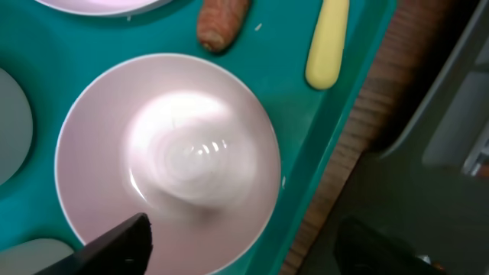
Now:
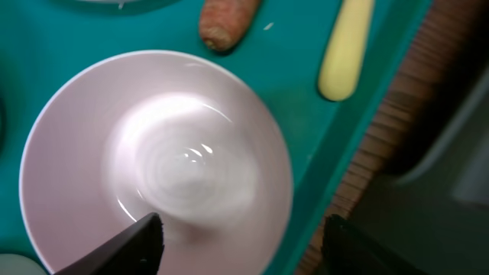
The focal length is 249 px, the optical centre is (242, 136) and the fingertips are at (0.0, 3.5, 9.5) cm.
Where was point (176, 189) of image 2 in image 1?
[187, 178]
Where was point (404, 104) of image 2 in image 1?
[386, 89]
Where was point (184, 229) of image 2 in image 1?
[193, 211]
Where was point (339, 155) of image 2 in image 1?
[327, 139]
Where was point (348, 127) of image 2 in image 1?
[334, 113]
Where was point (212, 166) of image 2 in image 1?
[215, 157]
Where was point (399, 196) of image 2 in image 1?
[377, 169]
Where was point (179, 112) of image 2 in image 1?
[185, 109]
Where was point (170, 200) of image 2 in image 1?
[182, 188]
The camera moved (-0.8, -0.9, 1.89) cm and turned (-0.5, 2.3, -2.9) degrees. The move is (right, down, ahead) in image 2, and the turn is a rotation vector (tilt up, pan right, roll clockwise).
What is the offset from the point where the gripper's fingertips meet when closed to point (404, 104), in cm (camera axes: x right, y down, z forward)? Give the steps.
Match in image 1: (386, 89)
Lens distortion: small
Without the rotation = (386, 89) rotated by (0.5, -2.3, 2.9) degrees = (375, 95)
Parallax in x = 375 − 404 = -29 px
Pixels from centre = 375 − 242 = 133 px
Depth = (focal length × move right − pixels from centre × move ahead) ÷ parallax = (249 × (-0.8) − 133 × 1.89) ÷ (-29) = (-199.2 − 251.37) ÷ (-29) = -450.57 ÷ (-29) = 15.5 cm
Right of the camera = (x − centre x) × depth ÷ focal length = (404 − 242) × 15.5 ÷ 249 = 10.1 cm
Down from the camera = (y − centre y) × depth ÷ focal length = (104 − 136) × 15.5 ÷ 249 = -2.0 cm
Offset = (right, down, depth) − fingertips = (10.1, -2.0, 15.5) − (0.0, 3.5, 9.5) = (10.1, -5.5, 6.0) cm
Would the fingertips close on that exact spot? no
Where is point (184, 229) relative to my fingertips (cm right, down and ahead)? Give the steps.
Match in image 1: (193, 211)
Lens distortion: small
Without the rotation = (193, 211) rotated by (0.5, -2.3, 2.9) degrees = (179, 206)
Parallax in y = 206 − 229 = -23 px
Pixels from centre = 206 − 136 = 70 px
Depth = (focal length × move down − pixels from centre × move ahead) ÷ parallax = (249 × (-0.9) − 70 × 1.89) ÷ (-23) = (-224.1 − 132.3) ÷ (-23) = -356.4 ÷ (-23) = 15.5 cm
Right of the camera = (x − centre x) × depth ÷ focal length = (184 − 242) × 15.5 ÷ 249 = -3.6 cm
Down from the camera = (y − centre y) × depth ÷ focal length = (229 − 136) × 15.5 ÷ 249 = 5.8 cm
Offset = (right, down, depth) − fingertips = (-3.6, 5.8, 15.5) − (0.0, 3.5, 9.5) = (-3.6, 2.3, 6.0) cm
Would the fingertips close on that exact spot? no
